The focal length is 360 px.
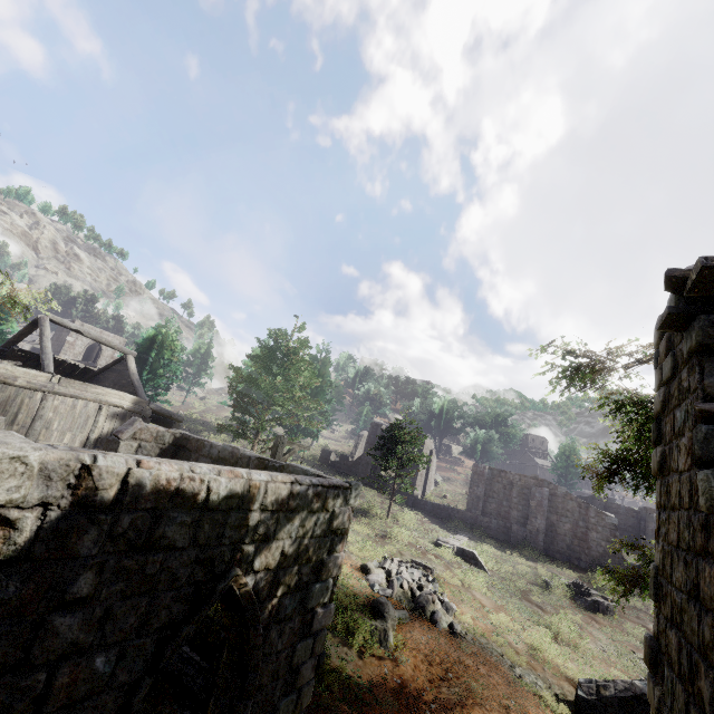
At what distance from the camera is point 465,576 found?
60.6ft

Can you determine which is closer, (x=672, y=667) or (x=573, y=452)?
(x=672, y=667)

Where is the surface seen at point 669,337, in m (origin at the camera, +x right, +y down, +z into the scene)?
(4.50, -0.28, 5.13)

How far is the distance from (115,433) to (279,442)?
458 centimetres

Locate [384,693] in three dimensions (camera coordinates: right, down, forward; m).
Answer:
(0.68, 8.42, 8.94)

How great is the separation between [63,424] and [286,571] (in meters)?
16.9

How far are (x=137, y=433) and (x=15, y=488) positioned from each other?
6.89 meters

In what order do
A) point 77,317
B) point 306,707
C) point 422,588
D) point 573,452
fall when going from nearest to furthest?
point 306,707 < point 422,588 < point 573,452 < point 77,317

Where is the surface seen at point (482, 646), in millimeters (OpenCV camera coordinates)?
(4548, 10492, 12938)

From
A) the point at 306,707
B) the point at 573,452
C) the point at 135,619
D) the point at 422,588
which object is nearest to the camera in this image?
the point at 135,619

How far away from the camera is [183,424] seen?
38344mm

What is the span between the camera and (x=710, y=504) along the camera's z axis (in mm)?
3115

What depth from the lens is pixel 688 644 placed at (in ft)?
11.4

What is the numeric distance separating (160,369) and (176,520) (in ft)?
101

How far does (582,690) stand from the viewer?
1162cm

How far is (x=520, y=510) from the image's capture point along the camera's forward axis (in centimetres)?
3073

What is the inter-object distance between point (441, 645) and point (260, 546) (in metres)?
10.1

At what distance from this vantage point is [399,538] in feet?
72.0

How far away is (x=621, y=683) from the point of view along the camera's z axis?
11.5m

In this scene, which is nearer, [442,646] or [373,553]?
[442,646]

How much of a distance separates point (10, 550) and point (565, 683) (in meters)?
17.3

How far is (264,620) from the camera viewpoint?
5.24 m

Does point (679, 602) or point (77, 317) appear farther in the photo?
point (77, 317)
